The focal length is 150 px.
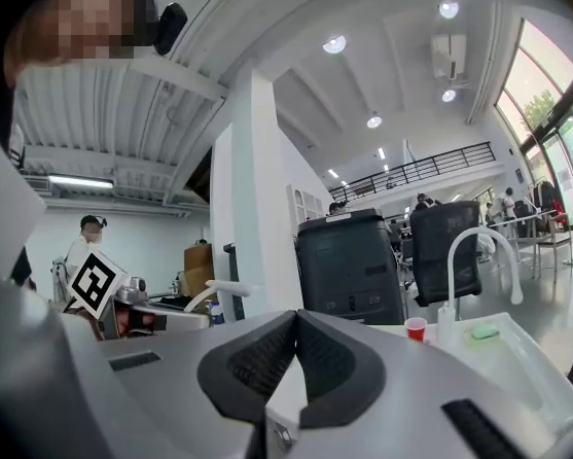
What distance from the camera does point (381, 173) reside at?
16.954 feet

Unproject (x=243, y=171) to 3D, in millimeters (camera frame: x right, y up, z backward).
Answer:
(-233, 310, -797)

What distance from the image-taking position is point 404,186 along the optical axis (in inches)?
172.76

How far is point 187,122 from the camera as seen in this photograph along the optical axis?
5.262 feet

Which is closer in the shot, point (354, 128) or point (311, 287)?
point (311, 287)

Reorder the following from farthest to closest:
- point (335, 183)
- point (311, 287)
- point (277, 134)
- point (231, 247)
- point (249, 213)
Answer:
point (335, 183)
point (231, 247)
point (277, 134)
point (311, 287)
point (249, 213)

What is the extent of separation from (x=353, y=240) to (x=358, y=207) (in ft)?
17.26

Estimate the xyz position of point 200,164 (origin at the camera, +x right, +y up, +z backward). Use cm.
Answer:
(-143.8, 107.7, -232.6)

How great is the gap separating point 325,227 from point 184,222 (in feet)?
12.79

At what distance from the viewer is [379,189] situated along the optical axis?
17.327 feet

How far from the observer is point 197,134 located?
5.241ft

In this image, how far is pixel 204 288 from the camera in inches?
57.96

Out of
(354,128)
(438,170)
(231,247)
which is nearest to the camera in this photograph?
(231,247)

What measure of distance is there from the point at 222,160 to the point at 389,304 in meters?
2.10

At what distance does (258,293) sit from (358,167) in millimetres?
6691

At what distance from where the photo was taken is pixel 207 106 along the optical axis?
4.782 ft

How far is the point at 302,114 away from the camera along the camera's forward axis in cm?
471.7

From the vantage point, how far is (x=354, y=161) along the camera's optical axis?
575.5cm

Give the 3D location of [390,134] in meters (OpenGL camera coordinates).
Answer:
(3.744, 3.567, -4.490)

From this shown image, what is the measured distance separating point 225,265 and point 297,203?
1.33 metres

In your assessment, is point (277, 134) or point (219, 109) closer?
point (277, 134)

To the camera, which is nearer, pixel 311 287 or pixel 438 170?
pixel 311 287

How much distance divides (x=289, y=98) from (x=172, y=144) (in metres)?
3.93
